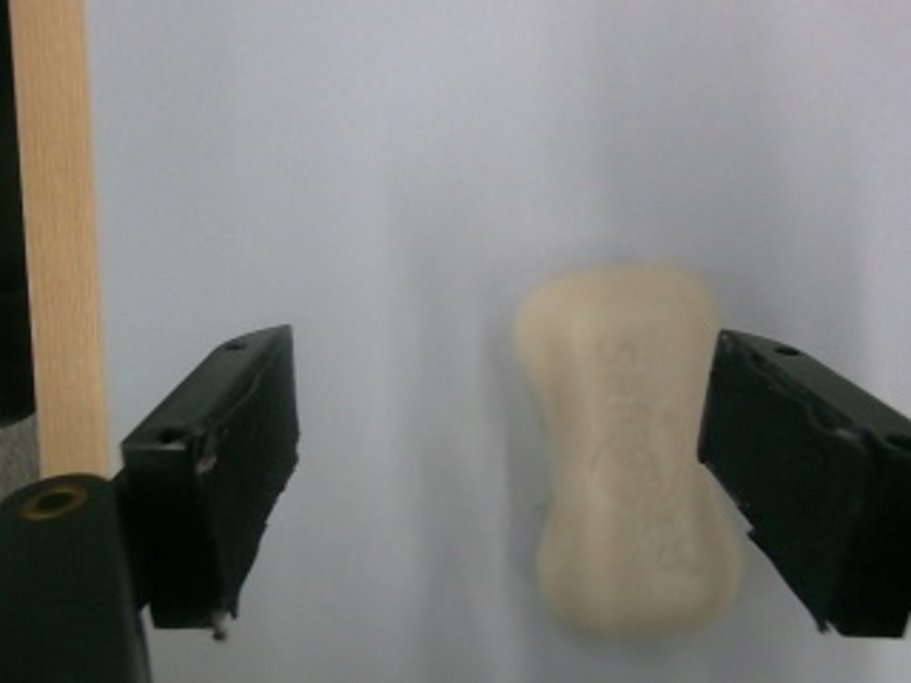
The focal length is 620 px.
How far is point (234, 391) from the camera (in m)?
0.080
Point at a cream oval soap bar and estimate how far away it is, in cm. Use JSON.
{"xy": [616, 325], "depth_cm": 14.5}
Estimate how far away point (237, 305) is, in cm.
17.4
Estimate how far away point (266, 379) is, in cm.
8.9
